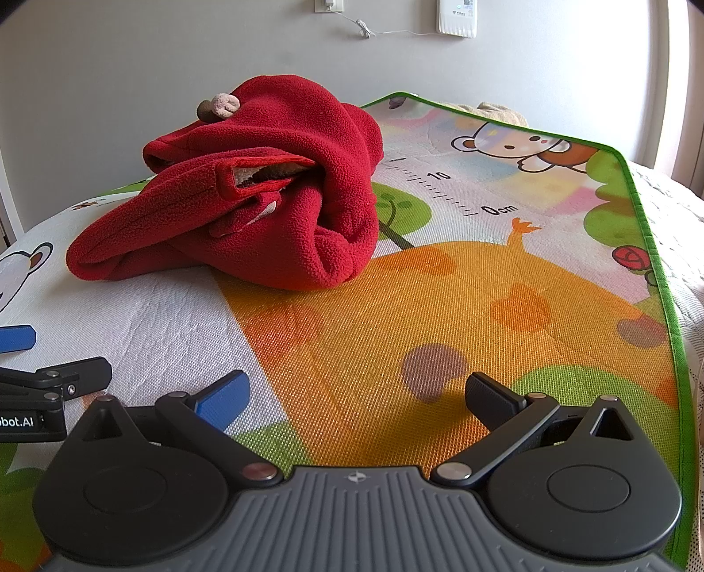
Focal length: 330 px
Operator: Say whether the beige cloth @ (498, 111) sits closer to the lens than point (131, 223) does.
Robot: no
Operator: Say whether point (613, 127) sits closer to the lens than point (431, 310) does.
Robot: no
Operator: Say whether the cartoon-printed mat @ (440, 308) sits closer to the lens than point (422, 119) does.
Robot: yes
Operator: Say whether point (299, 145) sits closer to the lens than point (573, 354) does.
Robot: no
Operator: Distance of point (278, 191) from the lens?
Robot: about 22.2 cm
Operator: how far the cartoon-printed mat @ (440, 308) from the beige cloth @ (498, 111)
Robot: about 87.4 cm
